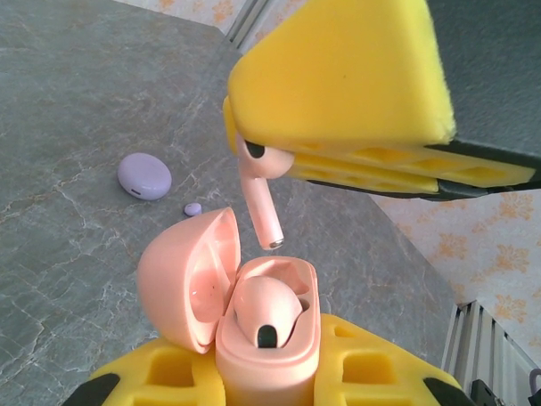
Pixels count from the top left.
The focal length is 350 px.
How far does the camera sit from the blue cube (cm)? no blue cube in this image
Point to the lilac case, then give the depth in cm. <144, 175>, 31.6 cm
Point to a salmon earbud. <261, 207>
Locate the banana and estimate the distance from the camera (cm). no banana in this image
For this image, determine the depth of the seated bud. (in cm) 6.4 cm
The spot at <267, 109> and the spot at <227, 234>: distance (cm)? 3.8 cm
